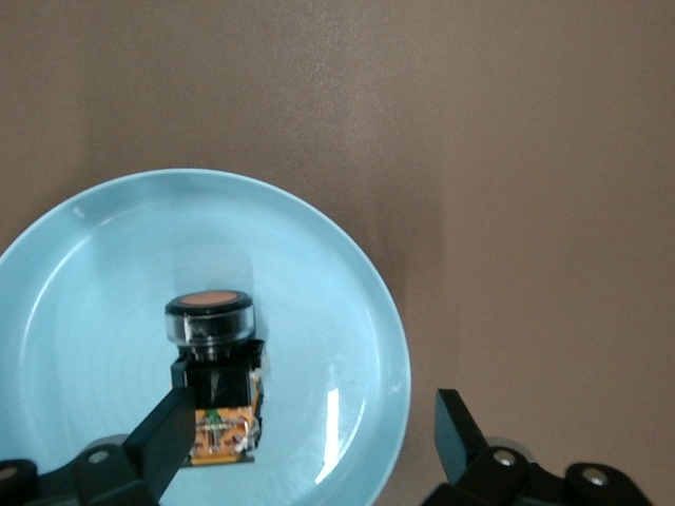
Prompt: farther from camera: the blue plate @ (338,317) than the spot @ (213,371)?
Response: Yes

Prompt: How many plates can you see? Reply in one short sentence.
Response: There is one plate.

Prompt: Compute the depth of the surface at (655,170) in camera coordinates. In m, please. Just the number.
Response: 0.20

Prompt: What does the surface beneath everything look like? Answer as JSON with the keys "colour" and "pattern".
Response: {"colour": "brown", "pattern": "plain"}

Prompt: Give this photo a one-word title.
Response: Plate

